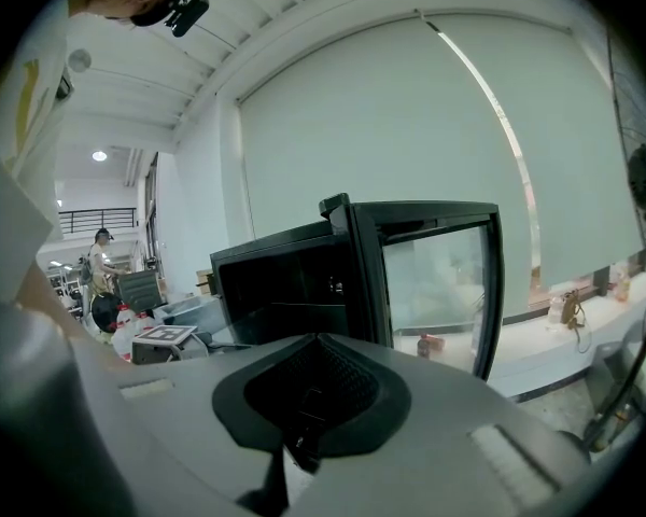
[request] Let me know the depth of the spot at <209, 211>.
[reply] 1.096 metres
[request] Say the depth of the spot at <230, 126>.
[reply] 1.020 metres
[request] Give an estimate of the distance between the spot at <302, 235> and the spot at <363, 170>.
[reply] 0.745 metres
